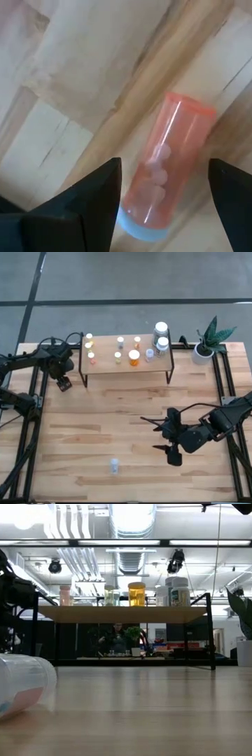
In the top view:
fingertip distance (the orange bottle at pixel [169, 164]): 0.6 centimetres
